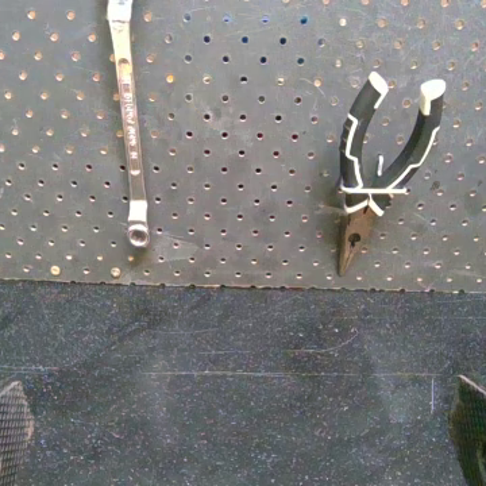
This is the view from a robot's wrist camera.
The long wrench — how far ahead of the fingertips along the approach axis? Close to 23.3 centimeters.
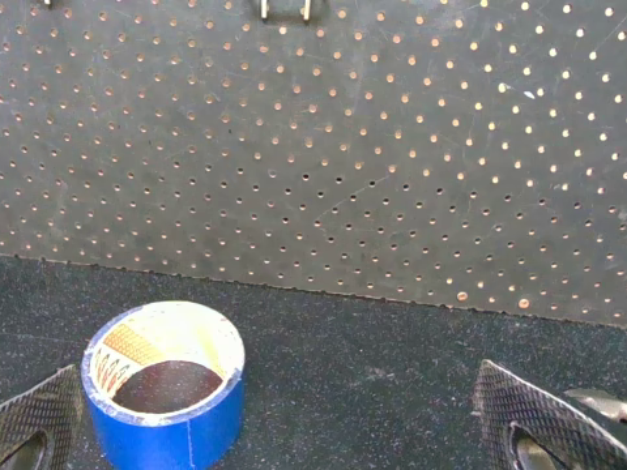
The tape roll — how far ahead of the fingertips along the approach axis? Close to 14.5 centimeters.
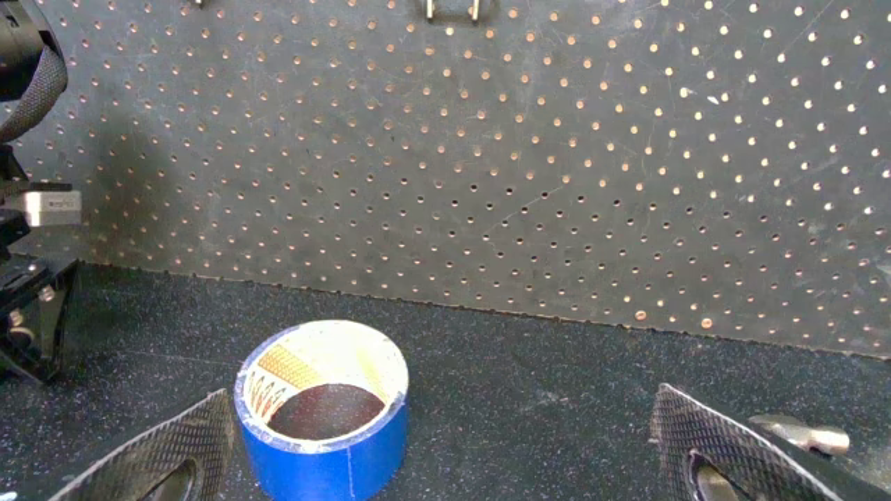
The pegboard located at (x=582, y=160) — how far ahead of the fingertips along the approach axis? Close to 23.8 centimeters.
